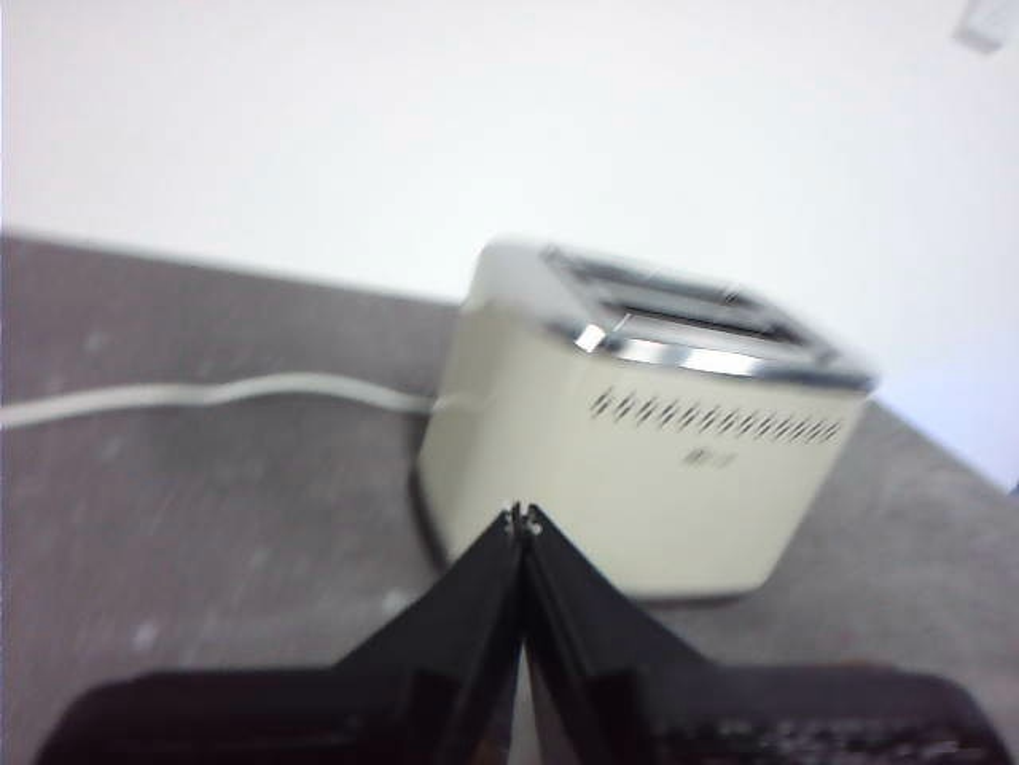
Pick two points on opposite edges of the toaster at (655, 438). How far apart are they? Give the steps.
Physical span ≈ 24.5 cm
Opposite edges: (442, 386), (822, 479)
Apparent span = √((822 - 442)² + (479 - 386)²) = 391 px
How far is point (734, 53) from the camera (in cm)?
84.5
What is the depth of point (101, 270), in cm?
66.1
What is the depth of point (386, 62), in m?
0.721
